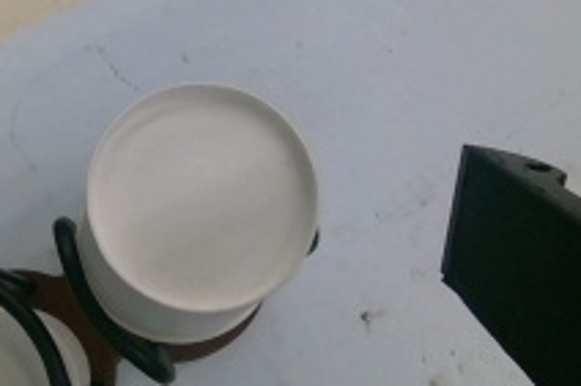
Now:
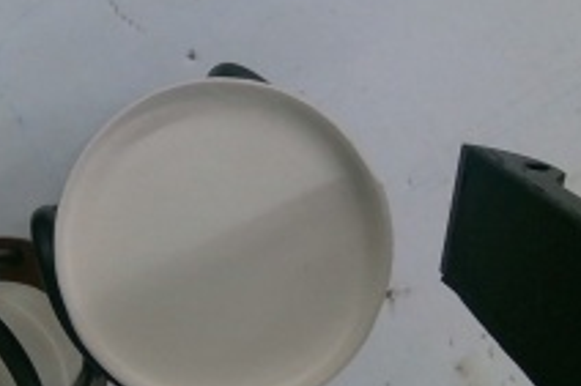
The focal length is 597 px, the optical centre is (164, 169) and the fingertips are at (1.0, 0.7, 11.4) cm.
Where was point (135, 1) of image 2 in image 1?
[133, 66]
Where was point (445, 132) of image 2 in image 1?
[404, 173]
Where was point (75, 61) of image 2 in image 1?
[81, 117]
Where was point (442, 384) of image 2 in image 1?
out of view
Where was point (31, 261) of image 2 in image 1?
[44, 287]
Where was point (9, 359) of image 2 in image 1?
[37, 339]
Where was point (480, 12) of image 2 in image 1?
[428, 70]
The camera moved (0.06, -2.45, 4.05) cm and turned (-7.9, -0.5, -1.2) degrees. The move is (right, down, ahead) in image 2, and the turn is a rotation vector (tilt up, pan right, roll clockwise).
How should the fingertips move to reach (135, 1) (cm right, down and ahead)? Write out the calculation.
Same point in image 1: (133, 66)
Lens distortion: small
With the camera's turn undone = (133, 66) rotated by (7.9, 0.5, 1.2) degrees = (140, -22)
Disparity in y = -22 - 1 = -23 px
Pixels from centre = -22 - 169 = -191 px
Depth = (focal length * move down - pixels from centre * move ahead) / disparity = (597 * (-2.45) - (-191) * 4.05) / (-23) = (-1462.65 - (-773.55)) / (-23) = -689.1 / (-23) = 30.0 cm
Right of the camera = (x - centre x) * depth / focal length = (135 - 164) * 30.0 / 597 = -1.5 cm
Down from the camera = (y - centre y) * depth / focal length = (1 - 169) * 30.0 / 597 = -8.4 cm
Offset = (right, down, depth) - fingertips = (-1.5, -8.4, 30.0) - (1.0, 0.7, 11.4) = (-2.5, -9.1, 18.6) cm
Between the fingers? no
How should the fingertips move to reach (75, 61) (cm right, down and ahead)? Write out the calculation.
Same point in image 1: (81, 117)
Lens distortion: small
With the camera's turn undone = (81, 117) rotated by (7.9, 0.5, 1.2) degrees = (87, 31)
Disparity in y = 31 - 61 = -30 px
Pixels from centre = 31 - 169 = -138 px
Depth = (focal length * move down - pixels from centre * move ahead) / disparity = (597 * (-2.45) - (-138) * 4.05) / (-30) = (-1462.65 - (-558.9)) / (-30) = -903.75 / (-30) = 30.1 cm
Right of the camera = (x - centre x) * depth / focal length = (75 - 164) * 30.1 / 597 = -4.5 cm
Down from the camera = (y - centre y) * depth / focal length = (61 - 169) * 30.1 / 597 = -5.4 cm
Offset = (right, down, depth) - fingertips = (-4.5, -5.4, 30.1) - (1.0, 0.7, 11.4) = (-5.5, -6.1, 18.7) cm
Between the fingers? no
